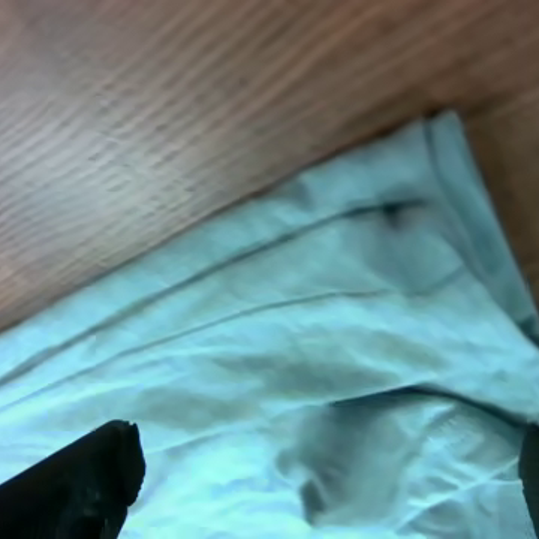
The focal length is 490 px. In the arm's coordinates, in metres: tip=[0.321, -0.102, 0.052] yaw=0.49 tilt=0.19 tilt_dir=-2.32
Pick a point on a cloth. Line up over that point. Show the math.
Cloth: pixel (310, 345)
Spot straight below the gripper: (368, 285)
Offset right in the picture ~ -0.019 m
Offset up in the picture ~ -0.026 m
Picture right, in the arm's axes = (cos(yaw), sin(yaw)) = (cos(0.49), sin(0.49)) = (0.882, 0.471)
Picture up, in the arm's axes = (-sin(yaw), cos(yaw)) = (-0.471, 0.882)
Move = offset right * picture right + offset up * picture up = -0.019 * (0.882, 0.471) + (-0.026) * (-0.471, 0.882) = (-0.005, -0.032) m
Target = tip + move = (0.321, -0.102) + (-0.005, -0.032) = (0.316, -0.134) m
Length of the move = sqrt((-0.005)**2 + (-0.032)**2) = 0.032 m
Lined up to begin with (within 0.02 m)? 0.032 >= 0.02, so no
